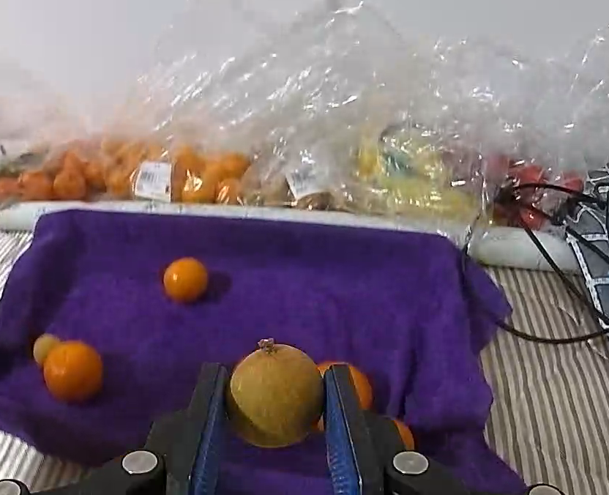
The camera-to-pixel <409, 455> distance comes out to 7.8 centimetres.
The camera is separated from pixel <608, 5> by 36.6 centimetres.
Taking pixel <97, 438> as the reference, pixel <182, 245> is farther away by 16.4 centimetres.
